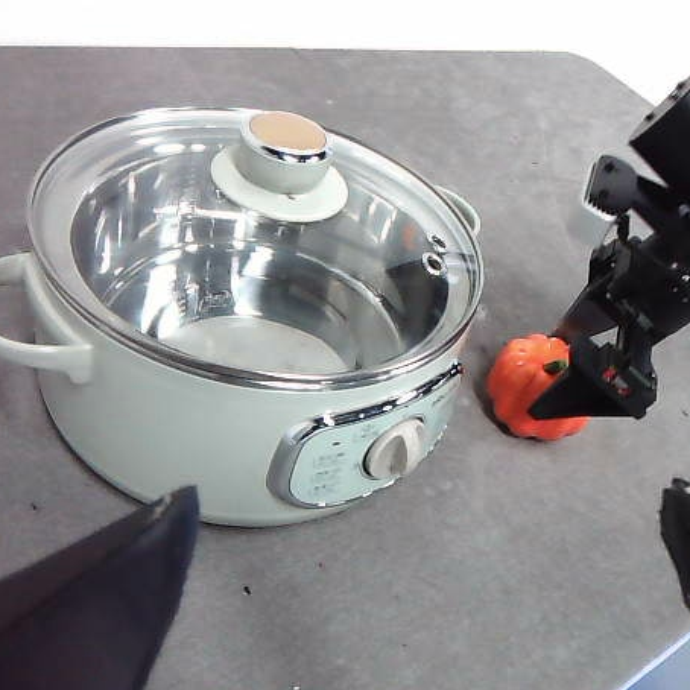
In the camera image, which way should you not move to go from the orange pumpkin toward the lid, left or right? Right
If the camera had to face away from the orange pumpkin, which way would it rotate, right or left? Left
